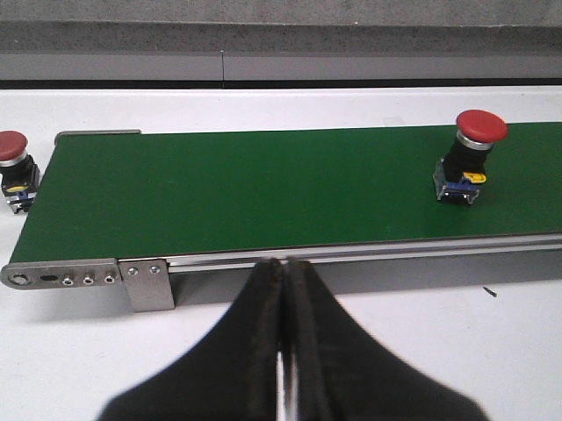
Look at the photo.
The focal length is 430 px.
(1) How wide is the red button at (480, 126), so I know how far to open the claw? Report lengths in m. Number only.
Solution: 0.037
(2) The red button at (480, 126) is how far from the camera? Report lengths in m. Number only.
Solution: 0.340
